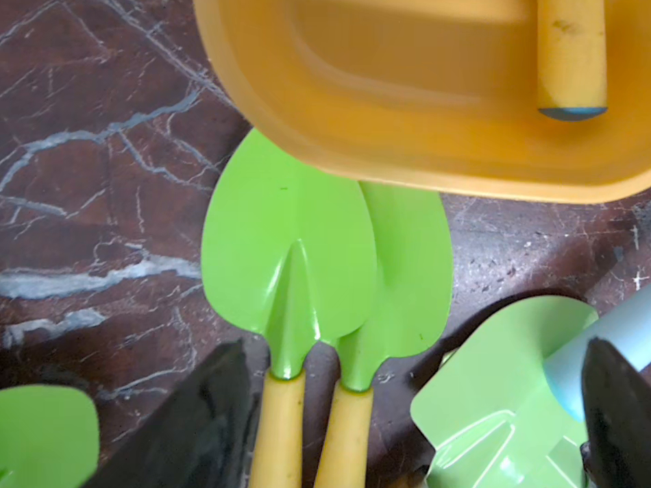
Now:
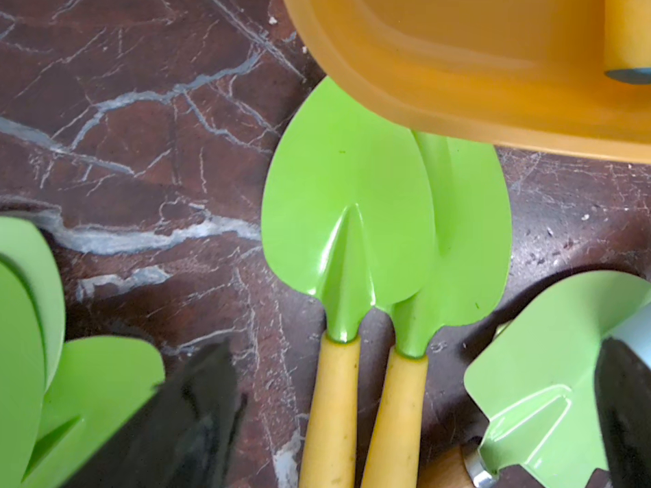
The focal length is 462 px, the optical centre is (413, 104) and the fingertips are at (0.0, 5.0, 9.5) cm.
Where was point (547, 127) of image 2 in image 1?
[477, 171]
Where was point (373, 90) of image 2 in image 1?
[301, 140]
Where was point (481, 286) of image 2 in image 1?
[424, 317]
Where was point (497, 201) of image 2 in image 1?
[438, 233]
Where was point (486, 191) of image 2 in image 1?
[428, 223]
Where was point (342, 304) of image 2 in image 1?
[285, 341]
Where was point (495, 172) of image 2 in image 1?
[435, 205]
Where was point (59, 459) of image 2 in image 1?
out of view
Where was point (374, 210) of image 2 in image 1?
[316, 246]
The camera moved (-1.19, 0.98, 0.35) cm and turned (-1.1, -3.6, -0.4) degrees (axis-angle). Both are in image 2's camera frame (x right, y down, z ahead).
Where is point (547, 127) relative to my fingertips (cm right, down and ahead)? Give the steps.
Match in image 1: (477, 171)
Lens distortion: small
With the camera's turn undone = (477, 171) rotated by (1.1, 3.6, 0.4) degrees = (506, 163)
Shift in x = 506 - 547 = -41 px
Pixels from centre = 506 - 413 = 93 px
Depth = (focal length × move right - pixels from centre × move ahead) / shift = (462 × (-1.19) - 93 × 0.35) / (-41) = (-549.78 - 32.55) / (-41) = -582.33 / (-41) = 14.2 cm
Right of the camera = (x - centre x) × depth / focal length = (547 - 413) × 14.2 / 462 = 4.1 cm
Down from the camera = (y - centre y) × depth / focal length = (127 - 104) × 14.2 / 462 = 0.7 cm
Offset = (right, down, depth) - fingertips = (4.1, 0.7, 14.2) - (0.0, 5.0, 9.5) = (4.1, -4.3, 4.7) cm
If I closed now, would that point be between the fingertips? no
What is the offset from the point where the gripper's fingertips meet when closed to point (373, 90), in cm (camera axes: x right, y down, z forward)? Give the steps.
Match in image 1: (301, 140)
Lens distortion: small
With the camera's turn undone = (301, 140) rotated by (1.1, 3.6, 0.4) degrees = (331, 130)
Shift in x = 331 - 373 = -42 px
Pixels from centre = 331 - 413 = -82 px
Depth = (focal length × move right - pixels from centre × move ahead) / shift = (462 × (-1.19) - (-82) × 0.35) / (-42) = (-549.78 - (-28.7)) / (-42) = -521.08 / (-42) = 12.4 cm
Right of the camera = (x - centre x) × depth / focal length = (373 - 413) × 12.4 / 462 = -1.1 cm
Down from the camera = (y - centre y) × depth / focal length = (90 - 104) × 12.4 / 462 = -0.4 cm
Offset = (right, down, depth) - fingertips = (-1.1, -0.4, 12.4) - (0.0, 5.0, 9.5) = (-1.1, -5.4, 2.9) cm
If I closed now, would that point be between the fingertips? no
